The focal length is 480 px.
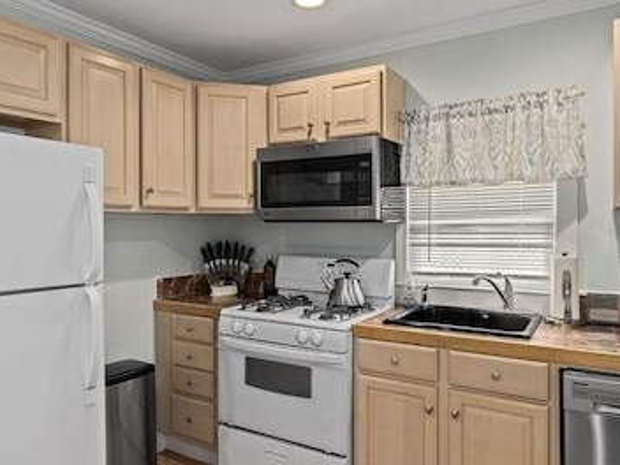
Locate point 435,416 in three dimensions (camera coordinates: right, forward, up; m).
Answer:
(0.56, 2.14, -0.82)

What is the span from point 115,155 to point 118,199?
0.24 m

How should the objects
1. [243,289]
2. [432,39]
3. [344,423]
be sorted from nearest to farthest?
1. [344,423]
2. [432,39]
3. [243,289]

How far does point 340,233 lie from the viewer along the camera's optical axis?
10.1 ft

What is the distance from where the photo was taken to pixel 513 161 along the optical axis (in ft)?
8.02

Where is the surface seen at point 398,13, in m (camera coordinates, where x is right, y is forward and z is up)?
(0.48, 2.54, 1.18)

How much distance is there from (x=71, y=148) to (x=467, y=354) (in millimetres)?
1767

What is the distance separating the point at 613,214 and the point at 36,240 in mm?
2492

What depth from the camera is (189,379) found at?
296cm

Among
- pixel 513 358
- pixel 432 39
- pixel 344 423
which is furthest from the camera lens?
pixel 432 39

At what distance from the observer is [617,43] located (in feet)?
6.62

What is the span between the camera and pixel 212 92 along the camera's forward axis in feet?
9.82

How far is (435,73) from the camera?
2.75 meters

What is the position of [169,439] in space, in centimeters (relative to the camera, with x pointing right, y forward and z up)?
(-89, 311, -131)

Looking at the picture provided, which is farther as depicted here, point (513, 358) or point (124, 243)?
point (124, 243)

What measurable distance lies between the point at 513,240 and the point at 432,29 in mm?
1279

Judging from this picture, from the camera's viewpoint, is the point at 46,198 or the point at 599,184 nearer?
the point at 46,198

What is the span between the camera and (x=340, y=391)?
7.60 ft

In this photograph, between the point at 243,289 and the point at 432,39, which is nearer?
the point at 432,39

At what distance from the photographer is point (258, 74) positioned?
3463 millimetres

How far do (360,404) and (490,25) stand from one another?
2099mm

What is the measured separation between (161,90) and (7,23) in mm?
840

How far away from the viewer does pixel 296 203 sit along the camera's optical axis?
2.84m
